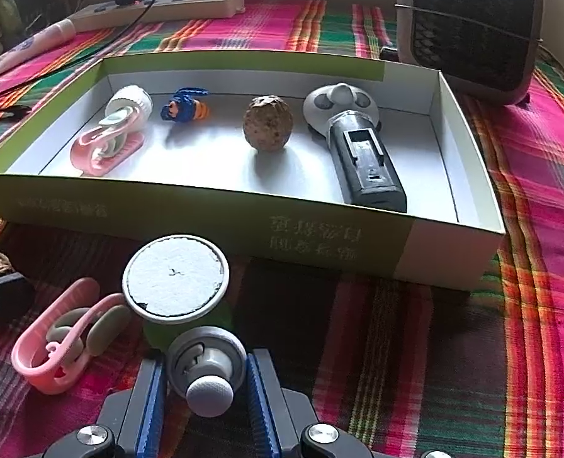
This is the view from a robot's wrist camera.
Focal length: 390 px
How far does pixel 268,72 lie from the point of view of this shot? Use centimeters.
Approximately 24.7 centimeters
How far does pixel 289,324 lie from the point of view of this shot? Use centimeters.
Approximately 14.0 centimeters
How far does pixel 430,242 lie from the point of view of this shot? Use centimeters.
Approximately 13.4 centimeters
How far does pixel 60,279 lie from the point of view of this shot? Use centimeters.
Approximately 15.1 centimeters
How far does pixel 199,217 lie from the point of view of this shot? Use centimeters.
Approximately 14.7 centimeters
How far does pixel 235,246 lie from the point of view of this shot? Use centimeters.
Approximately 15.6 centimeters
